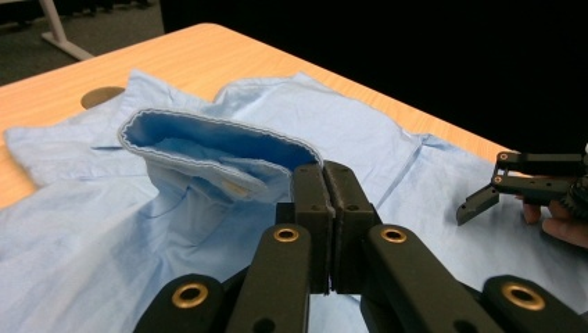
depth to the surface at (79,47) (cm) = 172.1
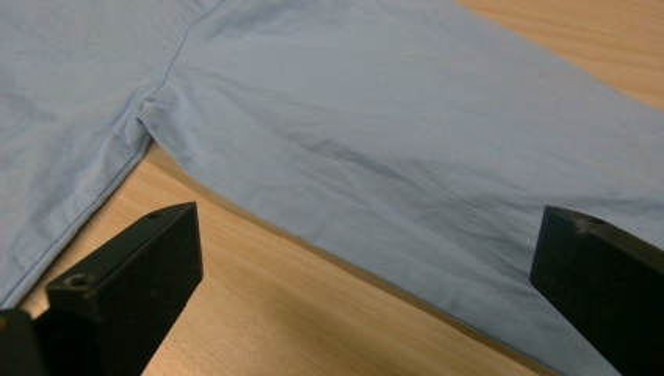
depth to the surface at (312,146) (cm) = 14.5
